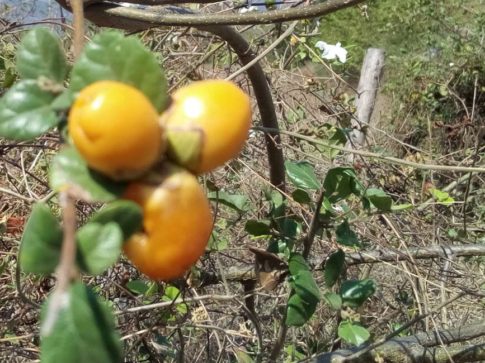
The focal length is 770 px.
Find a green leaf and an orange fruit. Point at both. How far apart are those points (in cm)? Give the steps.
Green leaf: at (79, 337), depth ≈ 17.2 cm
Orange fruit: at (168, 224), depth ≈ 19.4 cm
Gap in the image plane ≈ 3.0 cm
Depth gap = 19.4 - 17.2 = 2.2 cm
Straight-line distance = √(gap in the image plane² + depth gap²) = √(3.0² + 2.2²) = 3.7 cm
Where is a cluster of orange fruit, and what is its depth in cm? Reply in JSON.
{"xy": [163, 160], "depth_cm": 20.6}
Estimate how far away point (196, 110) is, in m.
0.206
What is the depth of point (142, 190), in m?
0.198
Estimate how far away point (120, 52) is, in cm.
20.9
